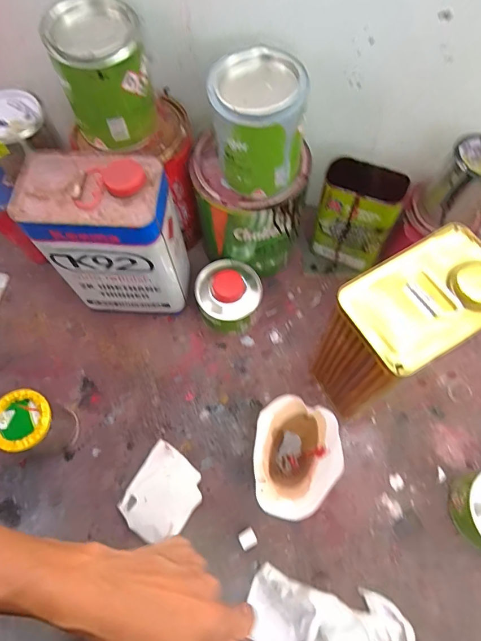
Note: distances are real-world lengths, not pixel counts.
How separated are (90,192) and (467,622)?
69.3 centimetres

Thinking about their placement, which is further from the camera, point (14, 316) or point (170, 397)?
point (14, 316)

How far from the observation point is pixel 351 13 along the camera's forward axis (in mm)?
463

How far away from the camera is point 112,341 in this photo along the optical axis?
2.199ft

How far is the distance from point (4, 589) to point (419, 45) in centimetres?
65.4

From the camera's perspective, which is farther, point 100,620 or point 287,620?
point 287,620

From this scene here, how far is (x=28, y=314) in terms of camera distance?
0.703m

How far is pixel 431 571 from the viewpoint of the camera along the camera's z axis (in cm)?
53.1

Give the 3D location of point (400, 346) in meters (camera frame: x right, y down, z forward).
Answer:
(0.154, 0.025, 0.398)

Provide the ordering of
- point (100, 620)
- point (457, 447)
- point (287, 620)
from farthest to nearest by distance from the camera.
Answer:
point (457, 447)
point (287, 620)
point (100, 620)

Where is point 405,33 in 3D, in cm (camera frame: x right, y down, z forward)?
(18.9, -33.0, 47.5)

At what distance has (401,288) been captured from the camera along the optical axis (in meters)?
0.422

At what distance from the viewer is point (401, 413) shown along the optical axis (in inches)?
24.27

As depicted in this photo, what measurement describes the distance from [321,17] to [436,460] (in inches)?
23.30

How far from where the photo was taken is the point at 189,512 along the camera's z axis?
0.559 meters

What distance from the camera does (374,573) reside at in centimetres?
52.9

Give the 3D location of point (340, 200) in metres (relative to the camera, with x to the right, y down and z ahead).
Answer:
(0.139, -0.168, 0.578)

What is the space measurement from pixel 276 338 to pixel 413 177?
32.7cm

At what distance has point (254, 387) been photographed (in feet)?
2.088

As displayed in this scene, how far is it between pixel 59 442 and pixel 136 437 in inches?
4.36

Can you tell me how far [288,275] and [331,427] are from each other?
0.995 ft

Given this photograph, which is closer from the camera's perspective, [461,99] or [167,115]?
[461,99]

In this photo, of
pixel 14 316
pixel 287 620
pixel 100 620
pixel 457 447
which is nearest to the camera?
pixel 100 620
